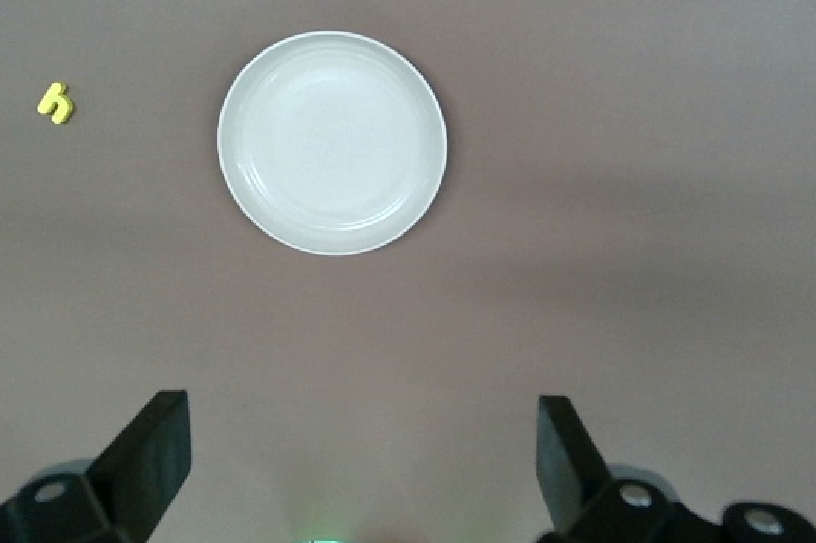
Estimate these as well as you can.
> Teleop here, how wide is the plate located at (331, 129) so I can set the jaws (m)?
I'd estimate 0.20m.
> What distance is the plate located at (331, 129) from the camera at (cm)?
It's about 53cm away.
